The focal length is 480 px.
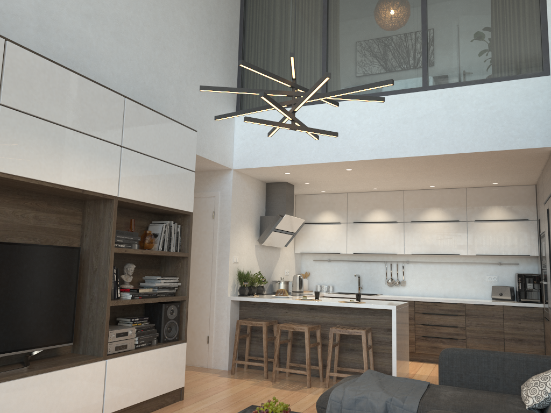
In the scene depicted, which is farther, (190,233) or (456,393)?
(190,233)

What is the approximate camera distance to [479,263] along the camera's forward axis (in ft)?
22.2

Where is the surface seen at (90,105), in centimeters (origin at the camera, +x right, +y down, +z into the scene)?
(-130, -71, 336)

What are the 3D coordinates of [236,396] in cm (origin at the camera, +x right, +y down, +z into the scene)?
(-36, 177, 445)

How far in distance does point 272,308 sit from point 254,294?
1.24ft

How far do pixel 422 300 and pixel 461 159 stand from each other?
225 cm

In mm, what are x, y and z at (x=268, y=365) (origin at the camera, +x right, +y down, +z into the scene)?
(-79, 1874, 5605)

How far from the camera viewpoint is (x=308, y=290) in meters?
7.81

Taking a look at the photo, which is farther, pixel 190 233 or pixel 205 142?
pixel 205 142

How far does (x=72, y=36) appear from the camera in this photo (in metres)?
3.67

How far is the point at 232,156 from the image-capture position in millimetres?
5893

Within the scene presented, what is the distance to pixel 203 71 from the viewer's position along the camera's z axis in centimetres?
535

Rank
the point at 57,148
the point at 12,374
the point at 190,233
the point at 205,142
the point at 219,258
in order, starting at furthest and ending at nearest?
1. the point at 219,258
2. the point at 205,142
3. the point at 190,233
4. the point at 57,148
5. the point at 12,374

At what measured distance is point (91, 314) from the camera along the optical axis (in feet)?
11.5

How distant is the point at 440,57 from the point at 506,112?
0.91 metres

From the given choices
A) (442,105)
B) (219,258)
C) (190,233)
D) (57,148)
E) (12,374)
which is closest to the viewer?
(12,374)

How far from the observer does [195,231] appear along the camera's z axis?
601cm

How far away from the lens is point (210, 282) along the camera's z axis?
5.82m

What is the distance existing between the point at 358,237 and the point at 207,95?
3.25 metres

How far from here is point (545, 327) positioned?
5777 mm

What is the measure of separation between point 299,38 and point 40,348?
440 centimetres

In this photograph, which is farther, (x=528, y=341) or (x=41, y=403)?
(x=528, y=341)

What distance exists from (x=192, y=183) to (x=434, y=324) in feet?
12.9
